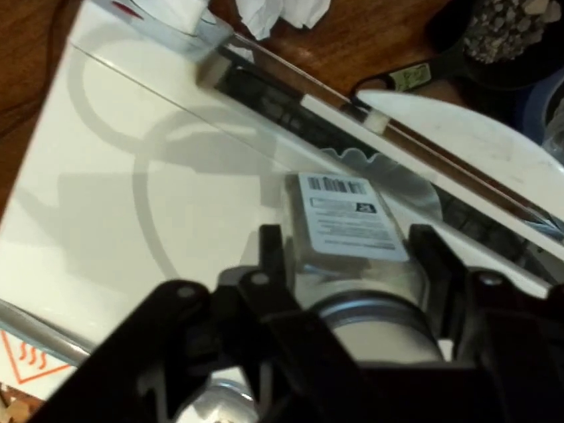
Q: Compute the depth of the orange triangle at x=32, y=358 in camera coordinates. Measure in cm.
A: 27.4 centimetres or so.
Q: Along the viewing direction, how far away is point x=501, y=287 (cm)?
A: It's 12.6 centimetres away.
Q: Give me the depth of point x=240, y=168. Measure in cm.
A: Its depth is about 22.6 centimetres.
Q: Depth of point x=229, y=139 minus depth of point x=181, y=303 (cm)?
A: by 10.8 centimetres
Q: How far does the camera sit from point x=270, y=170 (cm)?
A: It's roughly 22.7 centimetres from the lens.
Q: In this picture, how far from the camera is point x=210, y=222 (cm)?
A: That's 23.7 centimetres.
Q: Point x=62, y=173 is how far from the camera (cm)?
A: It's roughly 22.5 centimetres from the lens.
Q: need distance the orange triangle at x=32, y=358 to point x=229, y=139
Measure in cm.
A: It's about 17.6 centimetres.
